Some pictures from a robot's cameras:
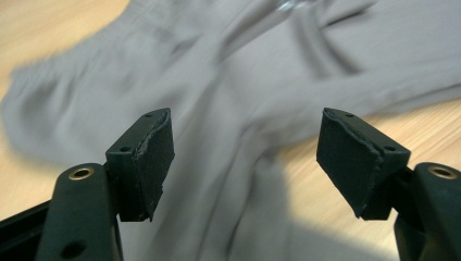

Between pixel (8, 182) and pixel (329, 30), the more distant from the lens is pixel (329, 30).
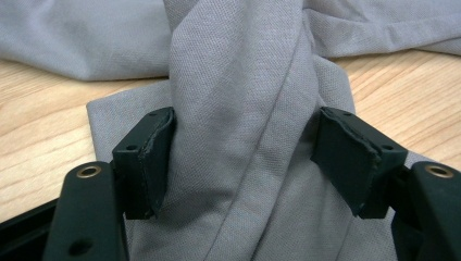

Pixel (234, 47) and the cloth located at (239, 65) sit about 0.7 cm from each other.
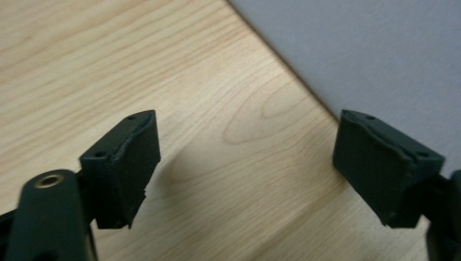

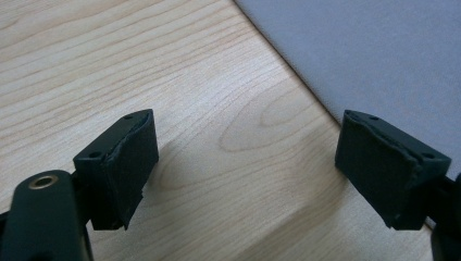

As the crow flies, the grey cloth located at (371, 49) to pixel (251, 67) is 6.8 cm.
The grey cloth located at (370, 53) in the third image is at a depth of 12.6 cm.
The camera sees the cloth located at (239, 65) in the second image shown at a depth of 8.3 cm.
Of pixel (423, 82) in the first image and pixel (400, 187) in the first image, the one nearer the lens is pixel (400, 187) in the first image.
